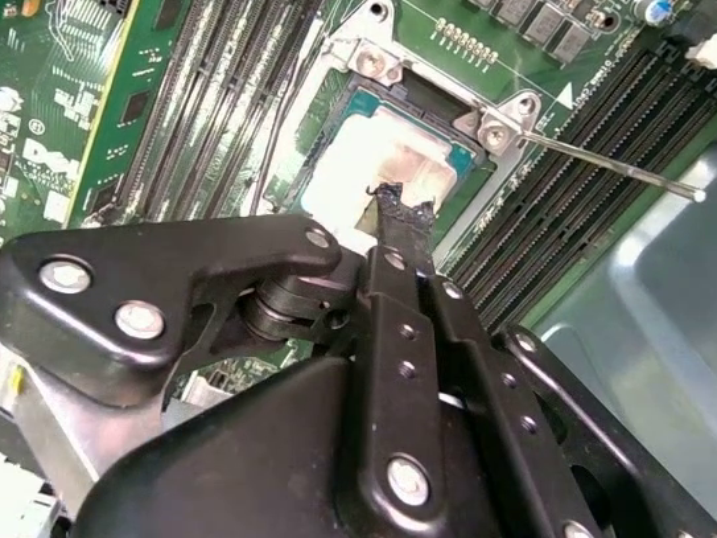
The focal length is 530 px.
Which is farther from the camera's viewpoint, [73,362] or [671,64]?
[671,64]

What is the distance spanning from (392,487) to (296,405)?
0.02 meters

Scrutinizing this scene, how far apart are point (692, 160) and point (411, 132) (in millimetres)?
98

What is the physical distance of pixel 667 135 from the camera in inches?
6.79

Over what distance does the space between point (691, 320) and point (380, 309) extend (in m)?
0.12

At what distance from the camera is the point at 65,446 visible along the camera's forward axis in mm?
63

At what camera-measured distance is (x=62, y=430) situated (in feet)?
0.21

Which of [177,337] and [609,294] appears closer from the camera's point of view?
[177,337]

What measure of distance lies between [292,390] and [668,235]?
0.16 meters

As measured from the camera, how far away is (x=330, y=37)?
0.516 ft

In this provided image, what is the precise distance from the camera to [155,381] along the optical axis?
2.70 inches

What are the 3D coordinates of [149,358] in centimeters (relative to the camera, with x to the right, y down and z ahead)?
(-2.6, 1.1, 6.6)

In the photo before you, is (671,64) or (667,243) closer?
(671,64)

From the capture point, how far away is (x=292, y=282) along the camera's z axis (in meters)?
0.10

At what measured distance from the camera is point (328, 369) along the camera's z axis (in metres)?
0.08

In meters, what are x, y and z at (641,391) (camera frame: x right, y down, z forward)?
(0.088, 0.038, 0.164)

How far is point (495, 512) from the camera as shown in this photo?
0.07m
